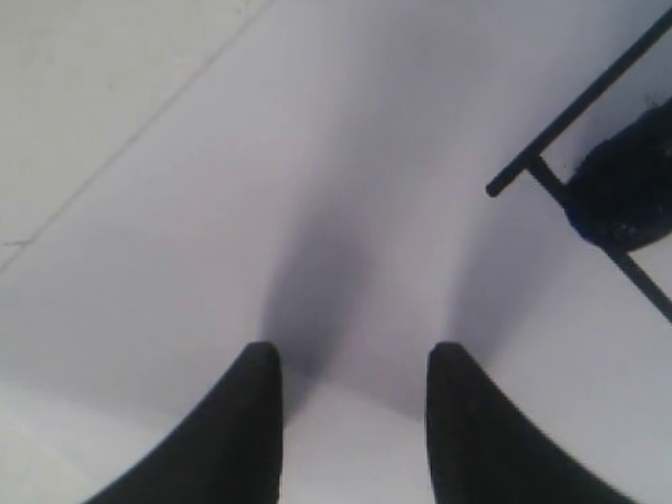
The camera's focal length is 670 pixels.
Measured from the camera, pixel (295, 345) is 0.120 m away.
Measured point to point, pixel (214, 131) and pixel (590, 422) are 0.085 m apart.
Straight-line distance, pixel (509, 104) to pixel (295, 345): 0.056 m.
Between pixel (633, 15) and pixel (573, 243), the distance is 0.040 m.
